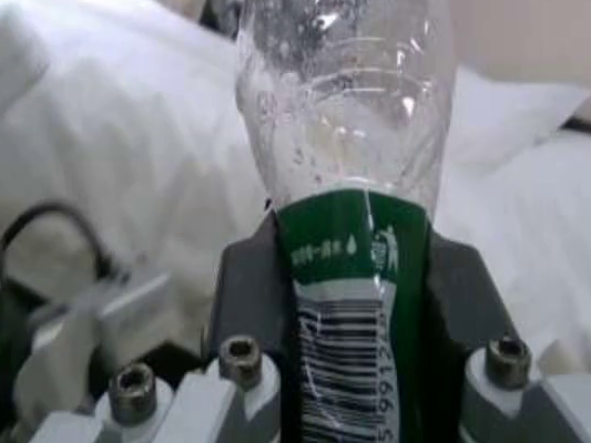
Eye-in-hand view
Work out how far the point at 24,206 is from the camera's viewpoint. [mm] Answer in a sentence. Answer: The distance between the lens and the point at 24,206 is 598 millimetres.
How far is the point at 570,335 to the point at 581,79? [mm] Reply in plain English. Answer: Straight-line distance, the point at 570,335 to the point at 581,79: 1180 millimetres.
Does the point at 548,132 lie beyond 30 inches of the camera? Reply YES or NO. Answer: YES.
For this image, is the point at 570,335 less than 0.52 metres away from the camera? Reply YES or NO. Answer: NO.
